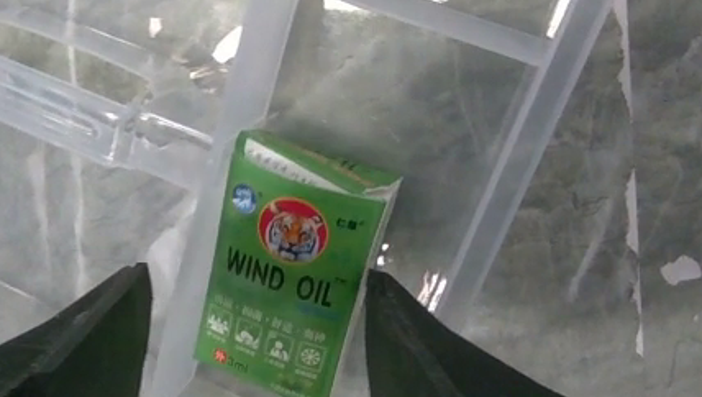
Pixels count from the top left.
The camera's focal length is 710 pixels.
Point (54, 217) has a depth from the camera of 8 inches.
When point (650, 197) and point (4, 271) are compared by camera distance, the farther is point (4, 271).
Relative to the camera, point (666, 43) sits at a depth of 6 inches.
